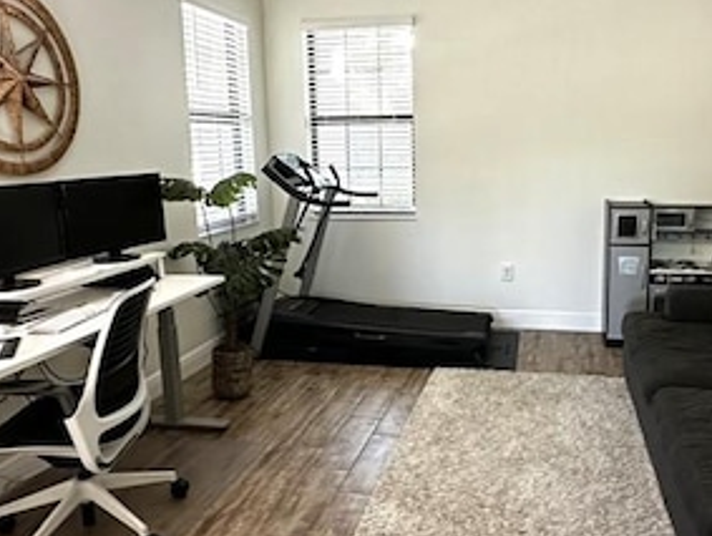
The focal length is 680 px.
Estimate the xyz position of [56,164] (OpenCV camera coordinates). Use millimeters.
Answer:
(-1305, -467, 3173)

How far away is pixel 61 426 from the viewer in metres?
2.41

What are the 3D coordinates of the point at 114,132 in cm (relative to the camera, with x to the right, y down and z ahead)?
(-118, -69, 353)

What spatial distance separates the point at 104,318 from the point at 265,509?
1004 mm

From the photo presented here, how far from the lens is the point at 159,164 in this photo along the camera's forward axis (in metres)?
3.91

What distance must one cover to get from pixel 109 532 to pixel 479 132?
347 centimetres

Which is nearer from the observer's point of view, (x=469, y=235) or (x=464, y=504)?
(x=464, y=504)

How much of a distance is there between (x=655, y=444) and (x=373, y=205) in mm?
3072

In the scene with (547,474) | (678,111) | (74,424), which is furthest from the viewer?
(678,111)

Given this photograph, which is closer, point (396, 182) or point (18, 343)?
point (18, 343)

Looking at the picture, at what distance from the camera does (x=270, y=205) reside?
532 centimetres

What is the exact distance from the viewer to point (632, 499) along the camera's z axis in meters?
2.60

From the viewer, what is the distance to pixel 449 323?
182 inches

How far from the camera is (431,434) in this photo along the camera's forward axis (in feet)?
10.9

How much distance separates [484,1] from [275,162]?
73.9 inches

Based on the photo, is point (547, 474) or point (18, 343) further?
point (547, 474)

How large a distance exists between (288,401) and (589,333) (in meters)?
2.31

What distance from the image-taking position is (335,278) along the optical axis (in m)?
5.42

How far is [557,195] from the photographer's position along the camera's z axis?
481 cm

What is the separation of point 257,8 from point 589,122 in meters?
2.56

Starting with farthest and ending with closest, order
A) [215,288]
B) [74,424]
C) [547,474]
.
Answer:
[215,288] > [547,474] > [74,424]

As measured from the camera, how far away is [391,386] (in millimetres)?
4050

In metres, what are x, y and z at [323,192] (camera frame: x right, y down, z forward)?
(-0.19, -0.51, 4.60)
